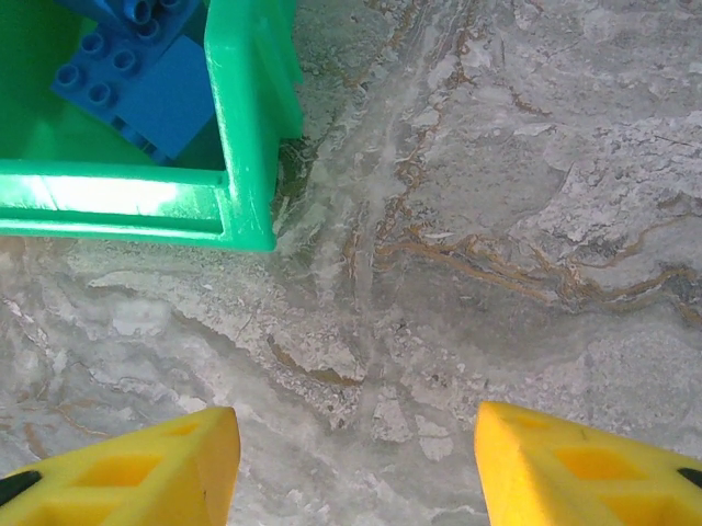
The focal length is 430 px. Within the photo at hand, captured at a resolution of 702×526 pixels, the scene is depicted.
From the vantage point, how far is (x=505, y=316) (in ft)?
0.525

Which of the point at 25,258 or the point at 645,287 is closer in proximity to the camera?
the point at 645,287

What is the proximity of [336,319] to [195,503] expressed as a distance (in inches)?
3.90

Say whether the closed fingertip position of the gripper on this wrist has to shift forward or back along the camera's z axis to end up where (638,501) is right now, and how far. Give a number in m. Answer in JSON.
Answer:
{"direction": "back", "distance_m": 0.035}

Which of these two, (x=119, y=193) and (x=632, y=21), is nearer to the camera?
(x=119, y=193)

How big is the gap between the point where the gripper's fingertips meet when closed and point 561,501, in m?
0.045

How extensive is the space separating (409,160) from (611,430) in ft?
0.407

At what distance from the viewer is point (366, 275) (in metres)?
0.168

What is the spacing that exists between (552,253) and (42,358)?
20.8cm

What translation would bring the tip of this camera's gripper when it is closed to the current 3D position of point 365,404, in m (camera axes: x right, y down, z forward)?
(0.004, 0.017, 0.066)

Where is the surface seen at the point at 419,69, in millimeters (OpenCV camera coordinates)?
(28, -82, 181)

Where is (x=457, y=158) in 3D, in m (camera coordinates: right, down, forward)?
(0.042, -0.042, 0.173)

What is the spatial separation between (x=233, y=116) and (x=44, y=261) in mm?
127

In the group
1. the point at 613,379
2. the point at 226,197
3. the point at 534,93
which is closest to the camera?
the point at 226,197

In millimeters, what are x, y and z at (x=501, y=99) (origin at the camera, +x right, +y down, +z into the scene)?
(61, -68, 175)

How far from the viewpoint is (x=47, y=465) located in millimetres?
67

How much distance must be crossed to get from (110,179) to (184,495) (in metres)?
0.106

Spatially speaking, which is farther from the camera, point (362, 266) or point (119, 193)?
point (362, 266)

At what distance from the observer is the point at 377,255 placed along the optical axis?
16.9 cm

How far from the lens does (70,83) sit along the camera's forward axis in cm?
16.3

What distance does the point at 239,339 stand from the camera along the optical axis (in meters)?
0.168

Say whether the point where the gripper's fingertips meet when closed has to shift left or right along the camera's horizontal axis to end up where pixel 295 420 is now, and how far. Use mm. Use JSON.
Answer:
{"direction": "left", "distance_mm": 22}

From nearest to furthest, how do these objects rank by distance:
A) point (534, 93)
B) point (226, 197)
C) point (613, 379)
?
point (226, 197)
point (613, 379)
point (534, 93)

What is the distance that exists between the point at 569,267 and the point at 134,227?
157mm

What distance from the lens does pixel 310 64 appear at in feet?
0.611

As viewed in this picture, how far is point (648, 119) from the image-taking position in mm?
168

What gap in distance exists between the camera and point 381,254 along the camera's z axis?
169 millimetres
